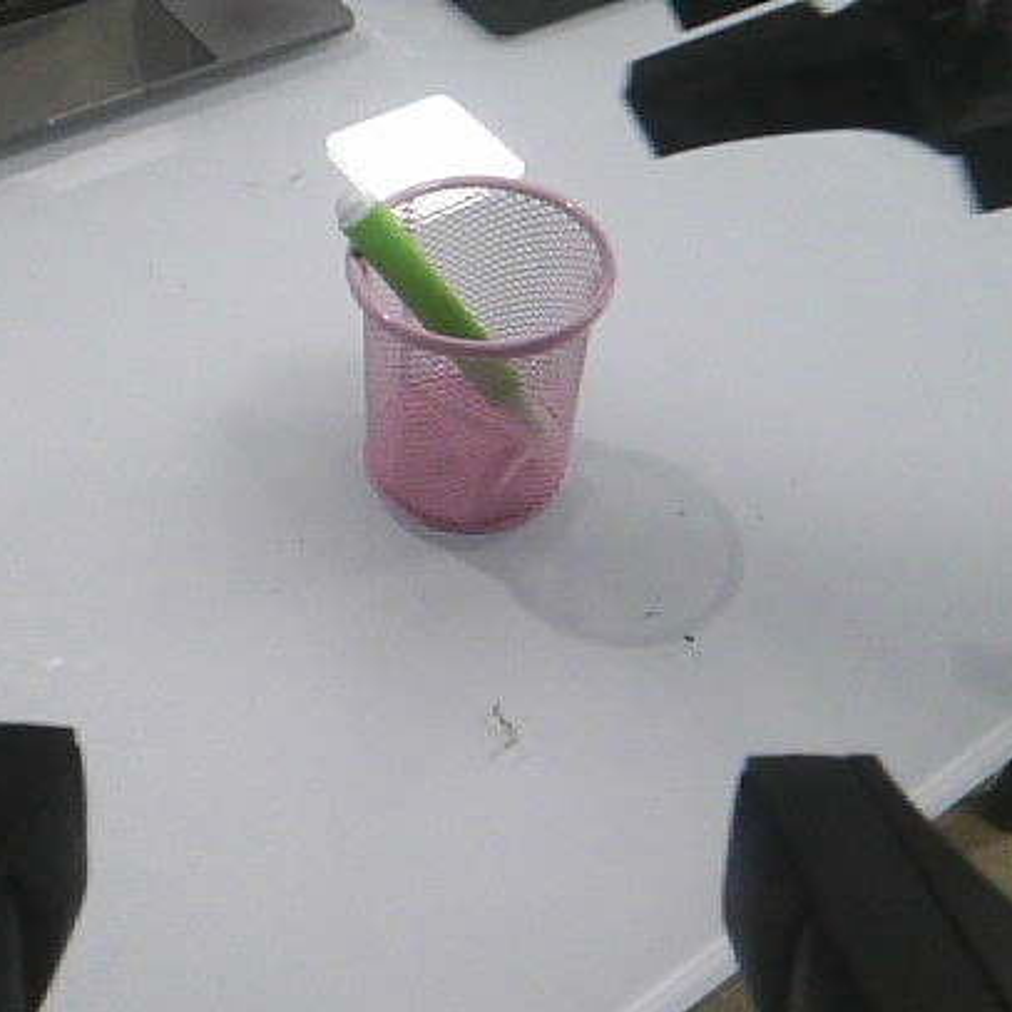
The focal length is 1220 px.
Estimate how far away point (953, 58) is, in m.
0.25
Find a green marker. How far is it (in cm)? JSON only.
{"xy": [366, 222], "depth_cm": 39.0}
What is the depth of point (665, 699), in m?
0.42
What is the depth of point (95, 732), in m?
0.41
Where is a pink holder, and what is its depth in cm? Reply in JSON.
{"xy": [466, 461], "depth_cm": 42.7}
